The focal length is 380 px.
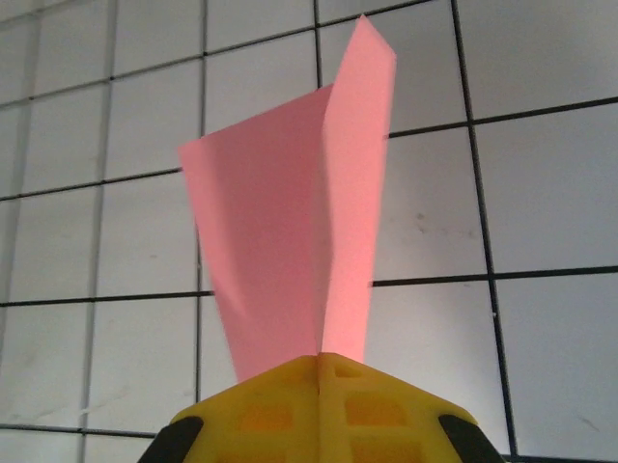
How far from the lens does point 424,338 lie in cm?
23.2

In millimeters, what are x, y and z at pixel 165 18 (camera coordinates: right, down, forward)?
(-130, -197, 342)

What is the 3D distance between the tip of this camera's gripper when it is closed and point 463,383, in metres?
0.164

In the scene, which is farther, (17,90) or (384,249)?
(17,90)

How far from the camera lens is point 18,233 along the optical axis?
1.143ft

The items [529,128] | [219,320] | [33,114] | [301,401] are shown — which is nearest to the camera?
[301,401]

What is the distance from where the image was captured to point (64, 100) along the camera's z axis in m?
0.362

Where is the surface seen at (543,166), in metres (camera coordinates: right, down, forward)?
(0.142, -0.042, 0.230)

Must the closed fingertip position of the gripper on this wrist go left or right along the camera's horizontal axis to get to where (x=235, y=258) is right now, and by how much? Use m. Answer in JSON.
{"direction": "left", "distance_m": 0.058}

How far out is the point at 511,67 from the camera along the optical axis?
246 millimetres

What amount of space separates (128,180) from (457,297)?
0.273 m

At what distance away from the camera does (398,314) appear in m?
0.239

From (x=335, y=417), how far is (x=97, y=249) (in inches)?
12.39

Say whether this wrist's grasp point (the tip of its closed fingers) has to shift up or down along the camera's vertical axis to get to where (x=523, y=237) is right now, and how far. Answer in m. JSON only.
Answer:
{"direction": "up", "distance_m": 0.033}

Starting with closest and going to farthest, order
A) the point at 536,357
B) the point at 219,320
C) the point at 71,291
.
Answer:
the point at 536,357
the point at 219,320
the point at 71,291

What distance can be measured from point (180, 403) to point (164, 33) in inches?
12.29

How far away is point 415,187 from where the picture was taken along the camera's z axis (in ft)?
0.819

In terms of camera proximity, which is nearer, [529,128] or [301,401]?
[301,401]

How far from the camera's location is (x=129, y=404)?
0.283m

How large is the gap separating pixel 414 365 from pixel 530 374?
6.3 cm

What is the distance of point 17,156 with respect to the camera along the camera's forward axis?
1.205 ft

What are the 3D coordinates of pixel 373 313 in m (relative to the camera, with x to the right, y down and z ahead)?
(0.041, 0.050, 0.243)

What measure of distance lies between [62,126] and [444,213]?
351 millimetres

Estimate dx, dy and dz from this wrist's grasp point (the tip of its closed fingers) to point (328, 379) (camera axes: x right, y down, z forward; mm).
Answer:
(2, -6, -17)

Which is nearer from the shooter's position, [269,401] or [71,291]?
[269,401]

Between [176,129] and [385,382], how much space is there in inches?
11.68

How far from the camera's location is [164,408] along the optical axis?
274mm
